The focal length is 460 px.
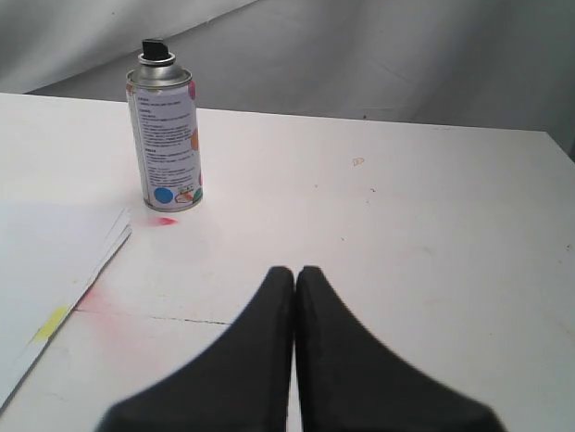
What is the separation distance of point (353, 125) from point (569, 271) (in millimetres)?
346

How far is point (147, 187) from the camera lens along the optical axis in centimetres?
45.8

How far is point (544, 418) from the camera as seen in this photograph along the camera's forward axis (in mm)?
296

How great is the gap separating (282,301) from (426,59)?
2.953 ft

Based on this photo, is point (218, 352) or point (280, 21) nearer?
point (218, 352)

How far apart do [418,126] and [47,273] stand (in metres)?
0.519

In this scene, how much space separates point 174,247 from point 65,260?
90mm

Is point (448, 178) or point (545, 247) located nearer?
point (545, 247)

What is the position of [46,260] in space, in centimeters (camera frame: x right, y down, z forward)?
(-20.4, 3.7, 39.2)

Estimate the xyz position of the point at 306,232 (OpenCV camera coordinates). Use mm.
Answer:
(19, 16, 447)

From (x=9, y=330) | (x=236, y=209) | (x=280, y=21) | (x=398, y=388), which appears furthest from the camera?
(x=280, y=21)

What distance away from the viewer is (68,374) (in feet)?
1.005

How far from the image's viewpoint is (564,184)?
1.785 feet

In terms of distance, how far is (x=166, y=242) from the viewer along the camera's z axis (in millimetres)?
425

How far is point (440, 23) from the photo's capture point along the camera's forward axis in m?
0.854

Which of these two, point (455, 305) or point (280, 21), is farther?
point (280, 21)

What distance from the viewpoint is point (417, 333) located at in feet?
1.142

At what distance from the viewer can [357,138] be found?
24.80 inches

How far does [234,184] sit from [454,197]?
246mm

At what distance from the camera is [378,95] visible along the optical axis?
943mm

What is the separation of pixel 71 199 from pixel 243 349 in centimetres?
45.2

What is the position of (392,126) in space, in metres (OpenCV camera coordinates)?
(0.154, -0.132, 0.667)

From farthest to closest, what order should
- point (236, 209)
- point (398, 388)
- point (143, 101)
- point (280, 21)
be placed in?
point (280, 21)
point (236, 209)
point (143, 101)
point (398, 388)
